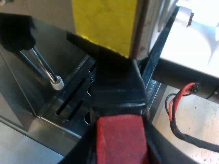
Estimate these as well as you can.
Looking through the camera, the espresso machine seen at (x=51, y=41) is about 21.8 centimetres away.
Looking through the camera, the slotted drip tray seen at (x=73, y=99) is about 26.9 centimetres away.
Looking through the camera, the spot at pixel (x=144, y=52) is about 8.3 centimetres away.
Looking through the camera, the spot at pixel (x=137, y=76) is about 10.2 centimetres away.
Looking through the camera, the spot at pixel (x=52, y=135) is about 24.3 centimetres away.
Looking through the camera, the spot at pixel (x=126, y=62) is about 10.6 centimetres away.
